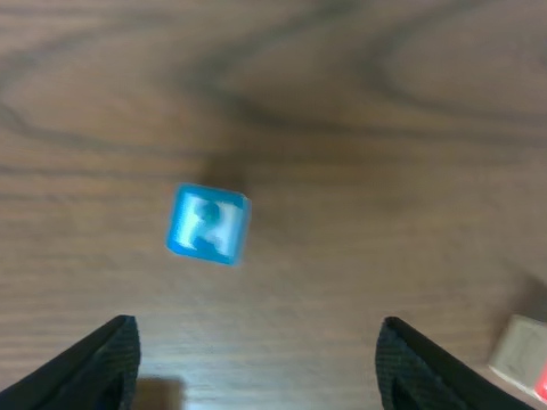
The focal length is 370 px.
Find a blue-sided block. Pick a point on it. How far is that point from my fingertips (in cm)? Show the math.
Where the fingertips would meet: pixel (250, 336), depth ≈ 9.5 cm
Blue-sided block: pixel (210, 216), depth ≈ 15.5 cm
Forward = object depth - fingertip depth = 15.5 - 9.5 = 6.0 cm
Right of the fingertips ≈ -1.7 cm
Down from the fingertips ≈ -2.9 cm
Distance = √(forward² + right² + down²) = √(6.0² + (-1.7)² + (-2.9)²) = 6.9 cm
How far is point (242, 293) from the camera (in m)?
0.186
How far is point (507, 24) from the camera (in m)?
0.197
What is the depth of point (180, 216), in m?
0.156
